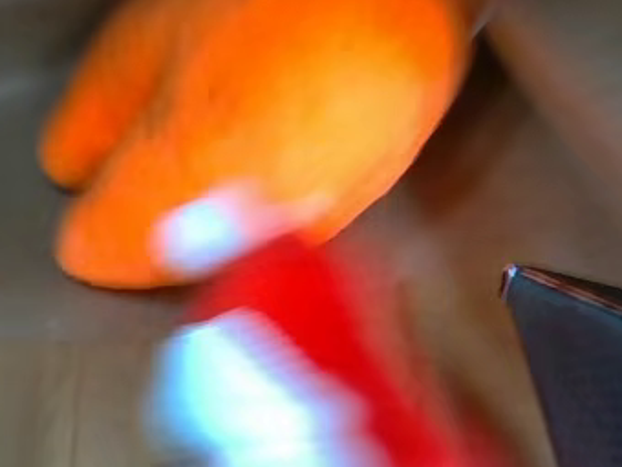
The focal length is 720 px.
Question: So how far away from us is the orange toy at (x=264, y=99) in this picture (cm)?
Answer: 15.5 centimeters

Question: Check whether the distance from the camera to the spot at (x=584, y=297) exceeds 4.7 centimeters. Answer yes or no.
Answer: Yes

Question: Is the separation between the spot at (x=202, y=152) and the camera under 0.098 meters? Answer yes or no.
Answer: No

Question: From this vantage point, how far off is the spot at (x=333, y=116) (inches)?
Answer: 6.1 inches

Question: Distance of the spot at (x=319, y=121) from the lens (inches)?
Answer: 6.1 inches

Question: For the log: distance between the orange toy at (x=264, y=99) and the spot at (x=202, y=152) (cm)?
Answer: 1.8 centimeters

